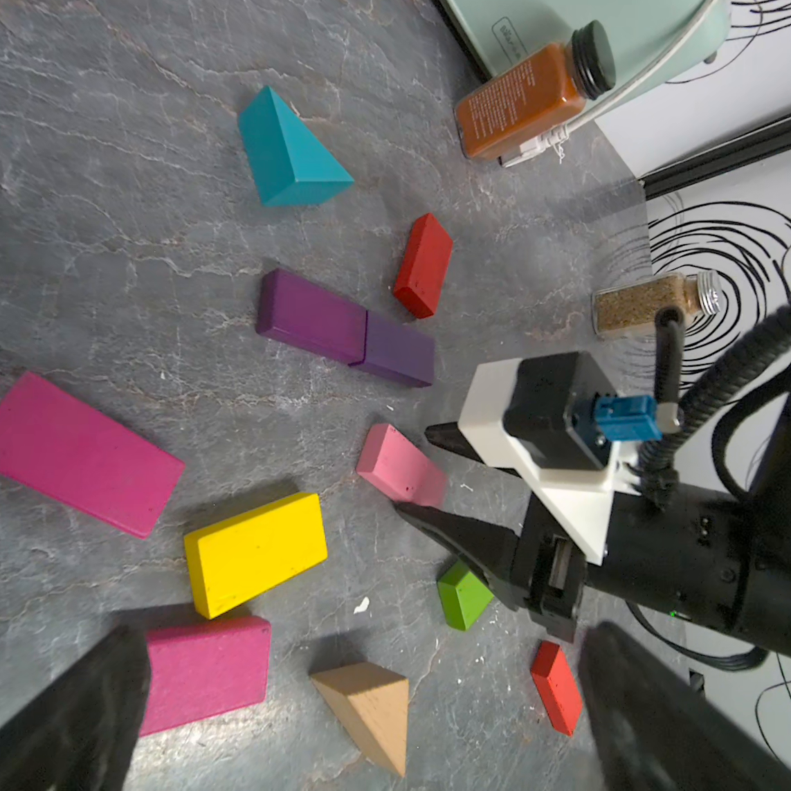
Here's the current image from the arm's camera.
> How far am I from the yellow block seen at <266, 544>, measured at the fingertips? Tell me briefly.
The yellow block seen at <266, 544> is located 112 millimetres from the end effector's fingertips.
